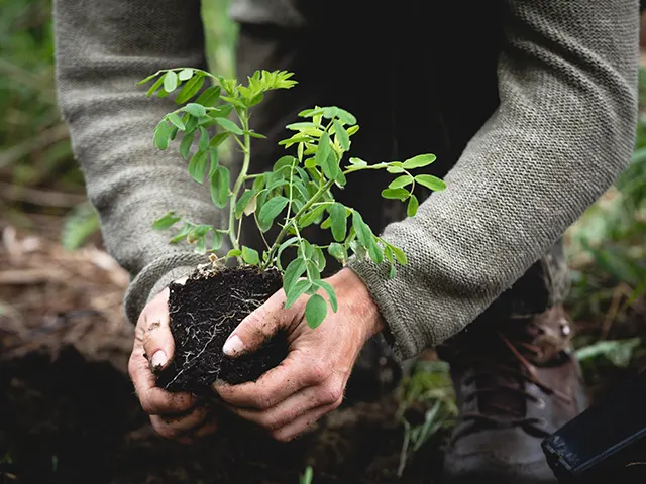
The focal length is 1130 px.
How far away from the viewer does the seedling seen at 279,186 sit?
approximately 34.7 inches
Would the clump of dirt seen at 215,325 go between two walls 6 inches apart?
yep
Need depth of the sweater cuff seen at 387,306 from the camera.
approximately 36.2 inches
